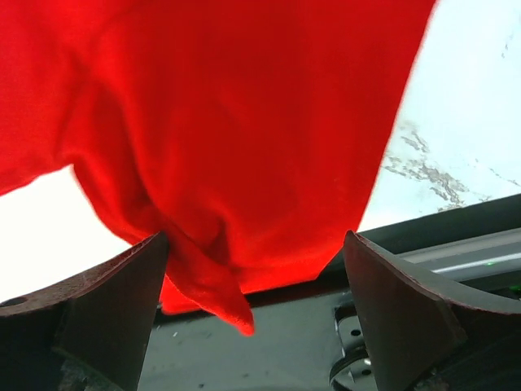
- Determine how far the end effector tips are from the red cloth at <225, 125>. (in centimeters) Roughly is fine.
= 5
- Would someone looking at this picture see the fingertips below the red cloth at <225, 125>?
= yes
